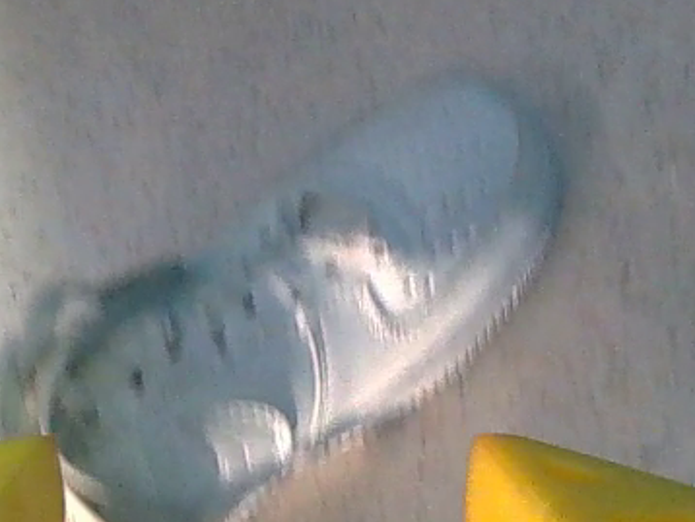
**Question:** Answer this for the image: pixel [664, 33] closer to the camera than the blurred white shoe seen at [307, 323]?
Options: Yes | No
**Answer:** No

